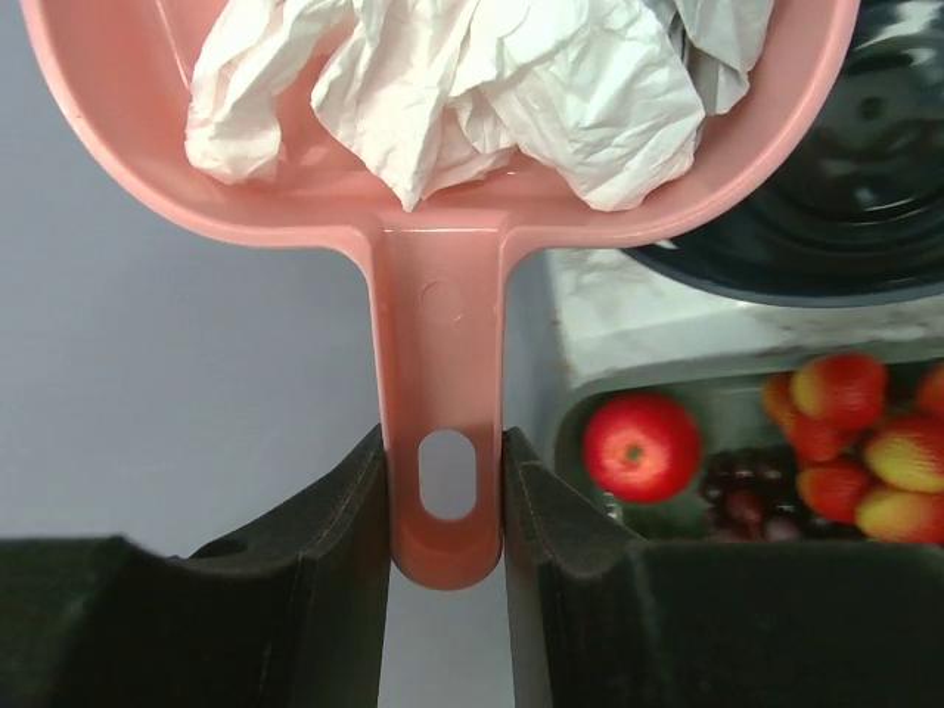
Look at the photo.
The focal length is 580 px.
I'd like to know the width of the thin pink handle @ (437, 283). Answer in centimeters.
2.5 cm.

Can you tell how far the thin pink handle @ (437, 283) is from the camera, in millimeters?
114 mm.

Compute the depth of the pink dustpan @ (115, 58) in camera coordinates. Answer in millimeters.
110 mm.

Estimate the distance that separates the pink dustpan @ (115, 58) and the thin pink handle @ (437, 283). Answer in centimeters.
7.5 cm.

